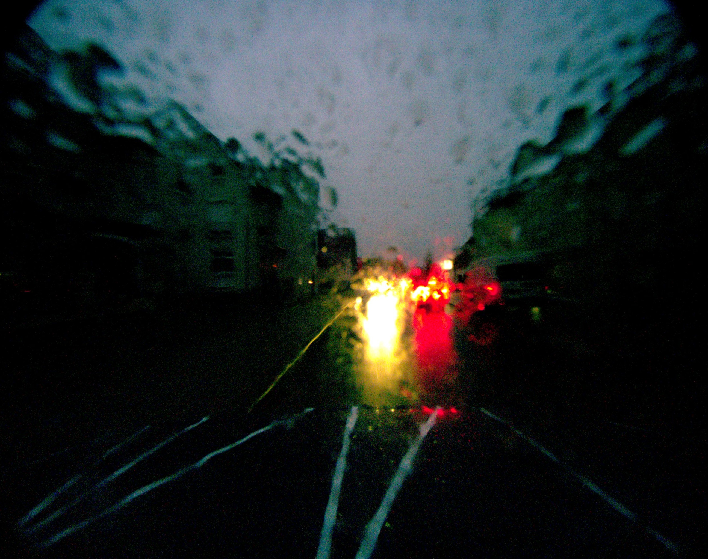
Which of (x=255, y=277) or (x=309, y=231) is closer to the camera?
(x=255, y=277)

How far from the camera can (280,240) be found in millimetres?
19416

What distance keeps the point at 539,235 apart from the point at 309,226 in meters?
17.5

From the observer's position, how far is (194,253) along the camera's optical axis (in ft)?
55.4

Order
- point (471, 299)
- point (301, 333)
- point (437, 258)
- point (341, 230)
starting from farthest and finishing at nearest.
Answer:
point (437, 258) → point (341, 230) → point (471, 299) → point (301, 333)

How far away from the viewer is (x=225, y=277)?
1684cm

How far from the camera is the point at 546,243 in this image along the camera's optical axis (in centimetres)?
1393

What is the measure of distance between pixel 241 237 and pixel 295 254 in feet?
13.6

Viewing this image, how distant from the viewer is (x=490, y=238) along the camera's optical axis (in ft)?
71.9

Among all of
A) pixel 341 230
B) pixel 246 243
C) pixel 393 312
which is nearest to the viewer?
pixel 393 312

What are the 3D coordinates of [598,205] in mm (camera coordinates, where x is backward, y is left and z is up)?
(-10613, -10362, 3293)

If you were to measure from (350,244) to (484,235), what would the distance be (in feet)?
55.9

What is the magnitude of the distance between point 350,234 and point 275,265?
16.9 meters

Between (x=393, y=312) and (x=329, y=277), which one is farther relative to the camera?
(x=329, y=277)

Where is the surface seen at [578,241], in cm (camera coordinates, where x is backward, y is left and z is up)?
(-1173, -1052, 192)

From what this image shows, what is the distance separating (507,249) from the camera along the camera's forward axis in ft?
62.3

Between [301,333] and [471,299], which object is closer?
[301,333]

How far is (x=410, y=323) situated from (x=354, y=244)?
97.3 ft

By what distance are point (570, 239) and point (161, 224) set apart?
24416 millimetres

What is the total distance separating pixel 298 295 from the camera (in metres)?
20.1

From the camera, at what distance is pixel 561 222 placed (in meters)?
12.6

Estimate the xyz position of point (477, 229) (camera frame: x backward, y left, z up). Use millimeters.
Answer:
(-25212, -12416, 5376)

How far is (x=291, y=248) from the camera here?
19349 millimetres
